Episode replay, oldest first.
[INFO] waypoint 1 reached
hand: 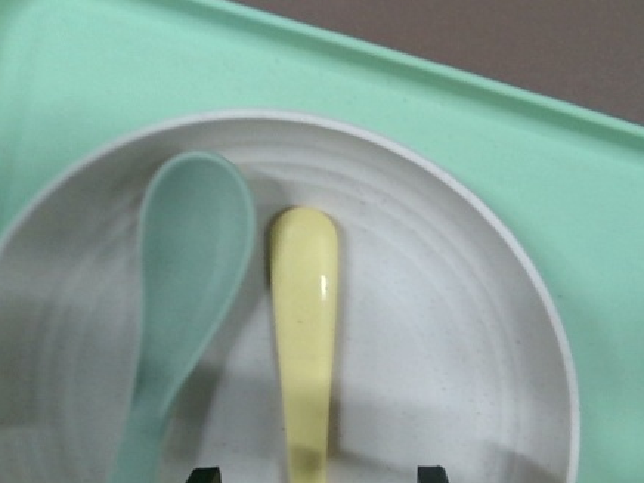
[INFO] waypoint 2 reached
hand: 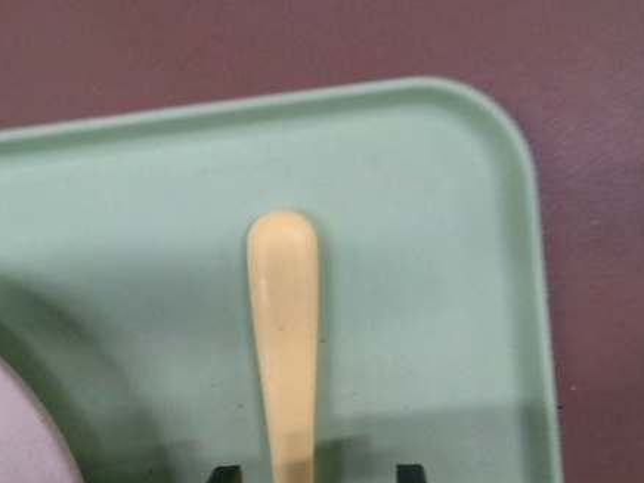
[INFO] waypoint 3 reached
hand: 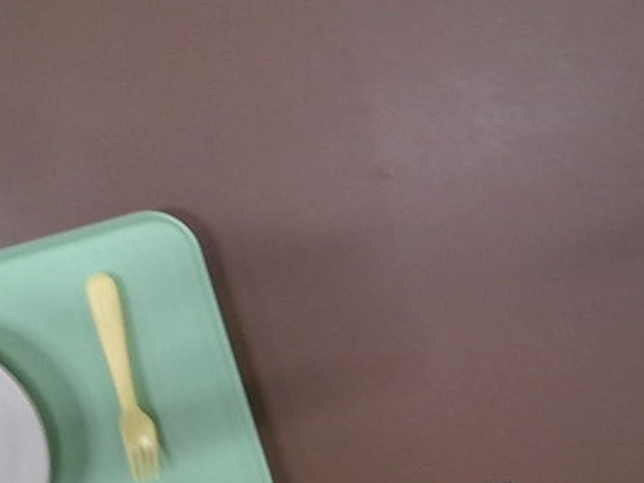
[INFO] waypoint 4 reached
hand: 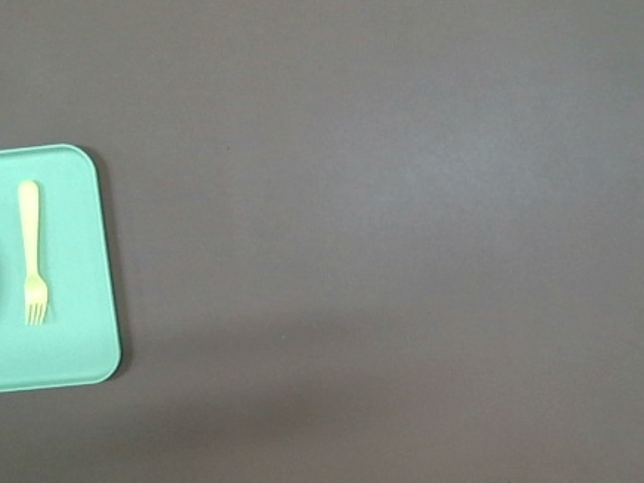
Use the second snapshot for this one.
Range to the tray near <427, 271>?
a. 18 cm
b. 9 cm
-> a
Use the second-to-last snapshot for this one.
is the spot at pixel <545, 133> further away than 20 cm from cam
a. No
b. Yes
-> b
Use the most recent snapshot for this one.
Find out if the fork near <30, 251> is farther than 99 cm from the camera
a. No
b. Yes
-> a
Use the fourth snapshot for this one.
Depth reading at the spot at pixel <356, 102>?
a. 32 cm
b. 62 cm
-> b
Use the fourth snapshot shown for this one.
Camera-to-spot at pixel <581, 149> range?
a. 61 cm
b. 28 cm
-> a
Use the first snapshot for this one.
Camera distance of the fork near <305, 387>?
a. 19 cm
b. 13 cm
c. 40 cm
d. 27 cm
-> a
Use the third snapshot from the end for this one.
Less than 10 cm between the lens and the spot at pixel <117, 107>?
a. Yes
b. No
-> b
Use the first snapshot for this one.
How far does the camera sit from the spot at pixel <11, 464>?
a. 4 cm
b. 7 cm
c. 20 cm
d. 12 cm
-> c
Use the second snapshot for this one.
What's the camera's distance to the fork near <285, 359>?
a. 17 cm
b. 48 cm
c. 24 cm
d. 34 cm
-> a
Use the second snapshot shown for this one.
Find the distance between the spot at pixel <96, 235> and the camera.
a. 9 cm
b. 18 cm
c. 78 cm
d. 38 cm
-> b
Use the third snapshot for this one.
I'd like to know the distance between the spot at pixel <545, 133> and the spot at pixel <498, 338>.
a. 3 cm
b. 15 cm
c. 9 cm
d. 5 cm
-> b
